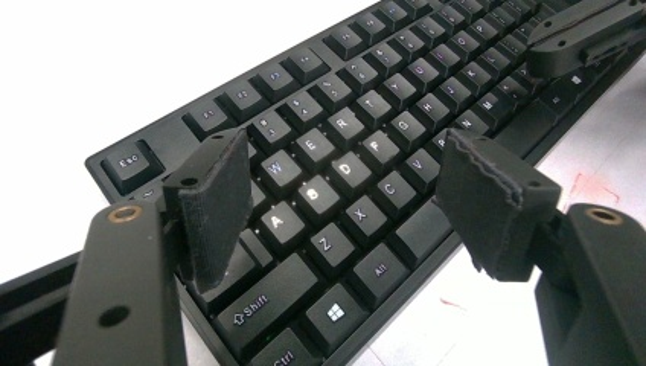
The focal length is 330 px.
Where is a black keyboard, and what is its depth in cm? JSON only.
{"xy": [346, 109], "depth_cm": 15.7}
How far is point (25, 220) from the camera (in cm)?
13.9
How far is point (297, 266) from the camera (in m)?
0.125
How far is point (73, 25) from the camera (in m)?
0.188
